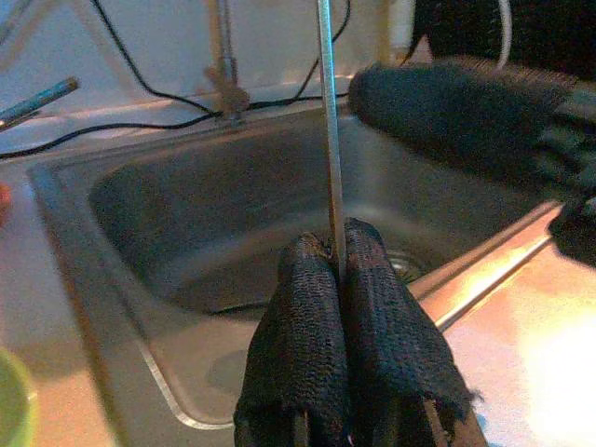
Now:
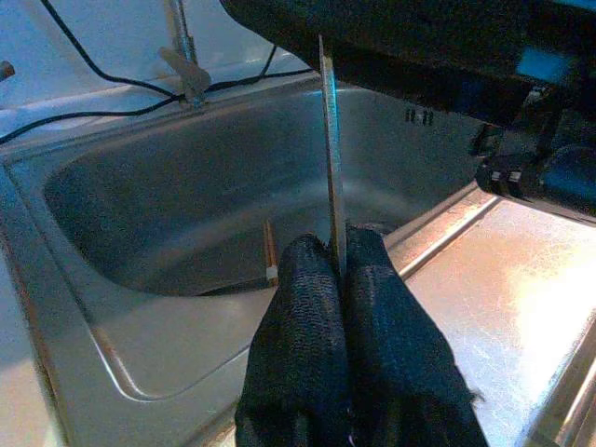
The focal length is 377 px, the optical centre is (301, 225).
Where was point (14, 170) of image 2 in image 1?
[60, 175]
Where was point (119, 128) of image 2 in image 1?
[158, 140]
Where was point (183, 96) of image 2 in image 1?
[221, 113]
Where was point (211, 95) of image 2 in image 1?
[248, 114]
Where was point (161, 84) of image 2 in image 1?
[201, 100]
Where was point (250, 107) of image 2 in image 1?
[286, 127]
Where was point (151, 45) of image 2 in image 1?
[195, 63]
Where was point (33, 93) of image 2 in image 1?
[81, 103]
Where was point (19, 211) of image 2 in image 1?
[66, 216]
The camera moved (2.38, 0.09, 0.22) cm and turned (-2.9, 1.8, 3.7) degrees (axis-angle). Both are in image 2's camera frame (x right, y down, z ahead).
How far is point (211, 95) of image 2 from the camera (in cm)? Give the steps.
Match in image 1: (248, 114)
Lens distortion: small
Without the rotation = (248, 114) rotated by (2.9, -1.8, -3.7) degrees = (227, 96)
Disparity in x = 227 - 211 = 16 px
Pixels from centre = 227 - 301 = -74 px
Depth = (focal length * move right - pixels from centre * move ahead) / disparity = (377 * 2.38 - (-74) * 0.22) / 16 = (897.26 - (-16.28)) / 16 = 913.54 / 16 = 57.1 cm
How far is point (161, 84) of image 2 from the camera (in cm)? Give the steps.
Match in image 1: (201, 100)
Lens distortion: small
Without the rotation = (201, 100) rotated by (2.9, -1.8, -3.7) degrees = (178, 85)
Disparity in x = 178 - 161 = 17 px
Pixels from centre = 178 - 301 = -123 px
Depth = (focal length * move right - pixels from centre * move ahead) / disparity = (377 * 2.38 - (-123) * 0.22) / 17 = (897.26 - (-27.06)) / 17 = 924.32 / 17 = 54.4 cm
